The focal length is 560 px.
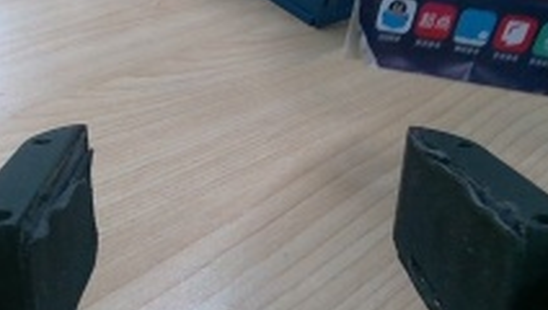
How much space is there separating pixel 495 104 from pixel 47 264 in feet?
0.958

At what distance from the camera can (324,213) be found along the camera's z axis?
9.33 inches

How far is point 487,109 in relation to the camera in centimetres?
31.7

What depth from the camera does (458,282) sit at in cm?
9.2

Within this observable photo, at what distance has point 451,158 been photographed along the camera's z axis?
3.84 inches

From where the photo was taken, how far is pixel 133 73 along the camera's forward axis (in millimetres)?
285

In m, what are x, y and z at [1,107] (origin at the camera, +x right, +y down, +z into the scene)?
(-0.126, -0.022, 0.248)

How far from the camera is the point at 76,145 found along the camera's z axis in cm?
9.7

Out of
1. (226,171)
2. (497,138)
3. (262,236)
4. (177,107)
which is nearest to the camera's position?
(262,236)

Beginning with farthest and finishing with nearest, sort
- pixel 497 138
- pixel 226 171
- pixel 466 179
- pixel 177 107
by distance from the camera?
1. pixel 497 138
2. pixel 177 107
3. pixel 226 171
4. pixel 466 179

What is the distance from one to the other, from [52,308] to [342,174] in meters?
0.187

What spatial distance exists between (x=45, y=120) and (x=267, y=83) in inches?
4.52

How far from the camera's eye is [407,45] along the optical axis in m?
0.231

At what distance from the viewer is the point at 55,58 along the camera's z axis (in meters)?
0.283

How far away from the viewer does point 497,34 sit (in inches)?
8.84

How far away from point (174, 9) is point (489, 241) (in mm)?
292

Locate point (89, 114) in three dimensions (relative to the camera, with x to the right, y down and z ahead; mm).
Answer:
(-86, -19, 255)

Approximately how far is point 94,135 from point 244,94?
0.266 ft

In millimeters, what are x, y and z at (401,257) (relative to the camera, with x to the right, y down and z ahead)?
(25, 20, 114)

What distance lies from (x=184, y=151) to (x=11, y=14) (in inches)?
5.71

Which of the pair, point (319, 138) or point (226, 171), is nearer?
point (226, 171)

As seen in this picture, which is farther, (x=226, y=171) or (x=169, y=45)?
(x=169, y=45)
